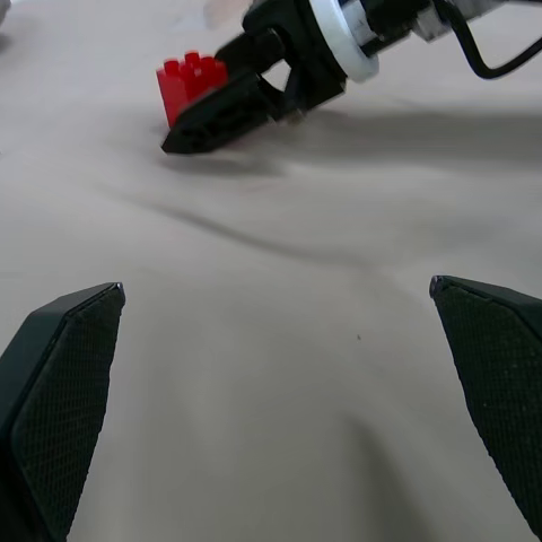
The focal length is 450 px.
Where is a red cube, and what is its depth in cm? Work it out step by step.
Location: (188, 84)
Edges: (163, 98), (213, 57)
Apparent size = sqrt((213 - 163)^2 + (98 - 57)^2) = 65 px
Actual size ≈ 3.6 cm
Distance = focal length * actual size / apparent size = 450 * 3.6 / 65 = 24.9 cm
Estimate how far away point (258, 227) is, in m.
0.201
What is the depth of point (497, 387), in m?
0.077
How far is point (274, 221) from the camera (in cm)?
20.2
